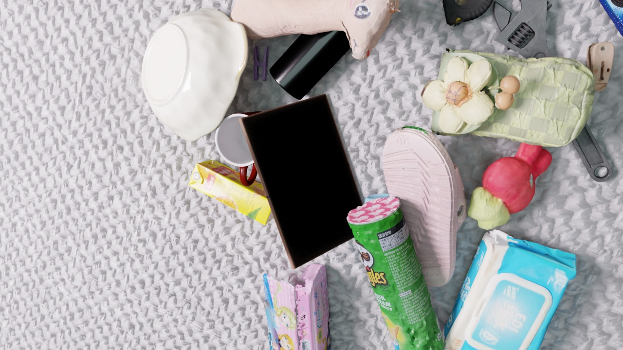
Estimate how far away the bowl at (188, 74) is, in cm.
62.1
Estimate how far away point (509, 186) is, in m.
0.553
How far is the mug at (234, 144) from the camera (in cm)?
64.6
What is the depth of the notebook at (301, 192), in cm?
61.7
